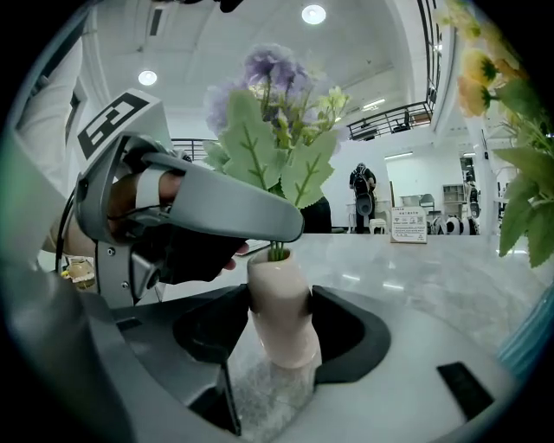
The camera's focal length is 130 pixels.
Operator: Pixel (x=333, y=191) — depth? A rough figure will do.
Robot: 3.4 m or so.
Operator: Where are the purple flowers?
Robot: The purple flowers are in the pale pink vase between the gripper jaws.
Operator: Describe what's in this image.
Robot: A wide-angle view of a hand-held gripper around a pale vase with purple flowers on a light tabletop, with another grey gripper device held at the left, yellow-orange flowers at the right and a bright white room behind.
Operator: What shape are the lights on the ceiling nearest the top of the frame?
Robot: round
